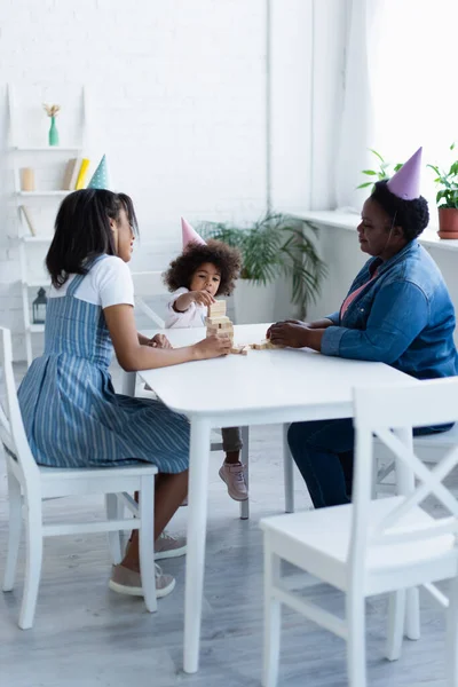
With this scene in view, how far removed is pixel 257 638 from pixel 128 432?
1.92 ft

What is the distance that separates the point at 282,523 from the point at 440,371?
34.1 inches

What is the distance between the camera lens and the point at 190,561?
2.13 metres

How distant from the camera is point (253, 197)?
5883 mm

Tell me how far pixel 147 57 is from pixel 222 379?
11.9 ft

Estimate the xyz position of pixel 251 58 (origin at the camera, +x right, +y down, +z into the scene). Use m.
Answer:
(0.13, -1.67, 5.70)

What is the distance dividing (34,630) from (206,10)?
416cm

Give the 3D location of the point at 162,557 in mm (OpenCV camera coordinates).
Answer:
(-193, 616, 2795)

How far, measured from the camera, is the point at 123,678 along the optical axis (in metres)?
2.13

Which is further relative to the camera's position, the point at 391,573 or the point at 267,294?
the point at 267,294

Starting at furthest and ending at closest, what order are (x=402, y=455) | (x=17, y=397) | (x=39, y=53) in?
1. (x=39, y=53)
2. (x=17, y=397)
3. (x=402, y=455)

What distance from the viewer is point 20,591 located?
2578mm

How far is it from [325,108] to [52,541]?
3.65 m

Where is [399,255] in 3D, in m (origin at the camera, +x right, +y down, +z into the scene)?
(0.46, -0.24, 2.62)

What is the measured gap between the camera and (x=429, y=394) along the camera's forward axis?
1.67 meters

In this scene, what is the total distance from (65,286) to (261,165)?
11.8 ft

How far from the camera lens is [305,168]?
5918 millimetres

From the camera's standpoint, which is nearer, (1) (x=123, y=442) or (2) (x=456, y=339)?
(1) (x=123, y=442)

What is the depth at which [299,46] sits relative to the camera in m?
5.73

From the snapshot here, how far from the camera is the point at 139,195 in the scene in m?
5.67

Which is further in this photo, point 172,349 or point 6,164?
point 6,164

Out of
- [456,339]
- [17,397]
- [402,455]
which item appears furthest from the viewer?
[456,339]

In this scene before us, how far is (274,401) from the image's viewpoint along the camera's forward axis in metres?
2.11
